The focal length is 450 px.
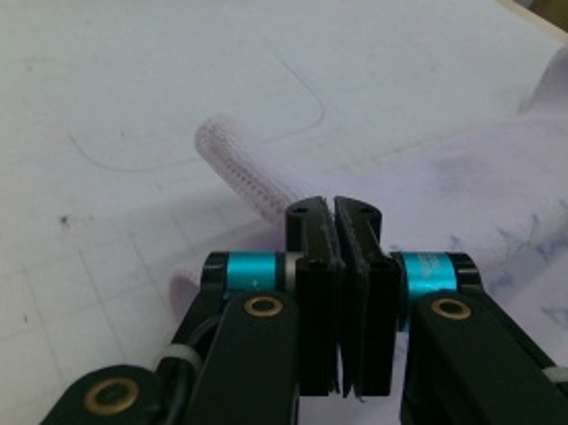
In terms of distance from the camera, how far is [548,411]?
51 mm

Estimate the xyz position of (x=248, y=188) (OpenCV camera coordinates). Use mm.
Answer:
(-13, -9, 168)

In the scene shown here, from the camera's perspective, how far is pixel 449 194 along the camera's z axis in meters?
0.192

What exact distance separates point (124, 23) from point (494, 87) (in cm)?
27.5

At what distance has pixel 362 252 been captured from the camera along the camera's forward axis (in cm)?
8.6

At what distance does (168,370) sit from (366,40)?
342 millimetres

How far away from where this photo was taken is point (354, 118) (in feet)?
0.904

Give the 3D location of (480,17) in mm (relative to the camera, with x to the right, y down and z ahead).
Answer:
(197, -196, 449)

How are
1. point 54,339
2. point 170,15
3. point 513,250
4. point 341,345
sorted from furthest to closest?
point 170,15, point 513,250, point 54,339, point 341,345

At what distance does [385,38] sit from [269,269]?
12.89 inches

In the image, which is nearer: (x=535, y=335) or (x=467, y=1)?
(x=535, y=335)

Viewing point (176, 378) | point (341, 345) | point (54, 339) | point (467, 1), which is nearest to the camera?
point (176, 378)

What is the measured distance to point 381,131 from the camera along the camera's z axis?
27.3cm

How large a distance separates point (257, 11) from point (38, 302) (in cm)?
27.4

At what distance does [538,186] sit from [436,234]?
74 millimetres

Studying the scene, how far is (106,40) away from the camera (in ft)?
0.899

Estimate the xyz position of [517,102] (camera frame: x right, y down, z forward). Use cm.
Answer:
(17.8, -8.4, 34.0)

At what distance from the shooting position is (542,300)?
0.683 ft

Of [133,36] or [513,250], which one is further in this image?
[133,36]

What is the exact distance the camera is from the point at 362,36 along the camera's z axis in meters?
0.356

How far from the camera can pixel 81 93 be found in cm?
23.5

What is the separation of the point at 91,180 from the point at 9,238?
0.042m
